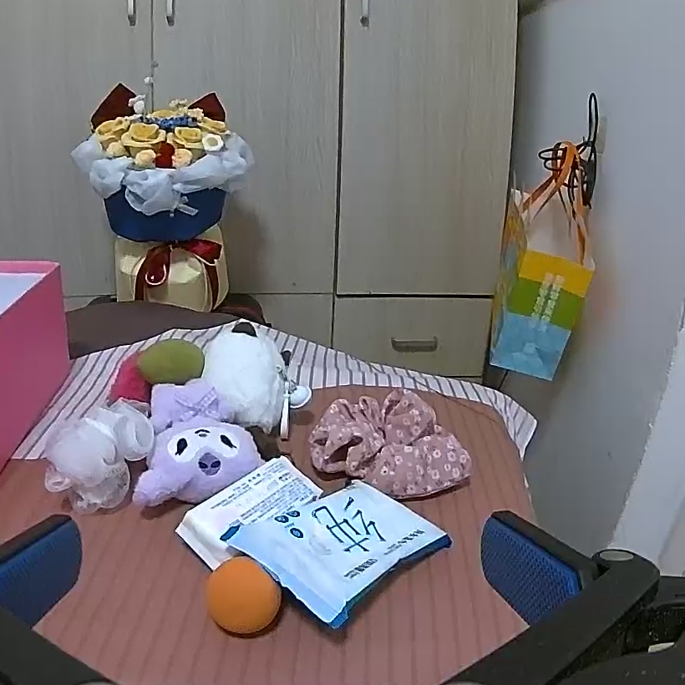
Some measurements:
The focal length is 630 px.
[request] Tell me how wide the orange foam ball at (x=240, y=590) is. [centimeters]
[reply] Roughly 4.1 cm.
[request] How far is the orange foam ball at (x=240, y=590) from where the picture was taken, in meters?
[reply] 0.308 m or so.
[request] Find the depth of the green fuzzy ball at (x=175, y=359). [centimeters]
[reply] It's 47.1 cm away.
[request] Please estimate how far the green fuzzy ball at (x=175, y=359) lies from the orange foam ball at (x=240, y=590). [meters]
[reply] Roughly 0.213 m in a straight line.
